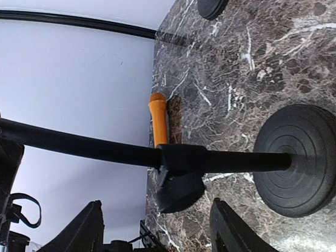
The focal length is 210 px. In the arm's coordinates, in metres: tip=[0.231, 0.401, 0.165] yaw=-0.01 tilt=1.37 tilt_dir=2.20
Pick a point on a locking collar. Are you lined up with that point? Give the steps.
Locking collar: pixel (180, 158)
Going straight down, the gripper lands at: (173, 211)
Gap right in the image ≈ -0.005 m, ignoring height (the point only appears right of the landing spot because of the viewpoint)
Gap up in the image ≈ 0.030 m
Image right, in the arm's axes = (cos(yaw), sin(yaw)) = (cos(-0.01), sin(-0.01)) = (1.000, -0.010)
Image up, in the arm's axes = (-sin(yaw), cos(yaw)) = (0.010, 1.000)
Move = gap right * image right + gap up * image up = -0.005 * (1.000, -0.010) + 0.030 * (0.010, 1.000) = (-0.005, 0.030) m
New position = tip + move = (0.231, 0.401) + (-0.005, 0.030) = (0.226, 0.431) m
Distance to move = sqrt((-0.005)^2 + 0.030^2) = 0.030 m
Lined up (within 0.02 m)? 0.030 >= 0.02, so no
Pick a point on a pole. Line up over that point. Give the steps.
Pole: pixel (89, 147)
Going straight down, the gripper lands at: (173, 211)
Gap right in the image ≈ -0.011 m
Gap up in the image ≈ 0.033 m
Image right, in the arm's axes = (cos(yaw), sin(yaw)) = (cos(-0.01), sin(-0.01)) = (1.000, -0.010)
Image up, in the arm's axes = (-sin(yaw), cos(yaw)) = (0.010, 1.000)
Move = gap right * image right + gap up * image up = -0.011 * (1.000, -0.010) + 0.033 * (0.010, 1.000) = (-0.011, 0.033) m
New position = tip + move = (0.231, 0.401) + (-0.011, 0.033) = (0.220, 0.434) m
Distance to move = sqrt((-0.011)^2 + 0.033^2) = 0.035 m
Already lined up (within 0.02 m)? 0.035 >= 0.02, so no
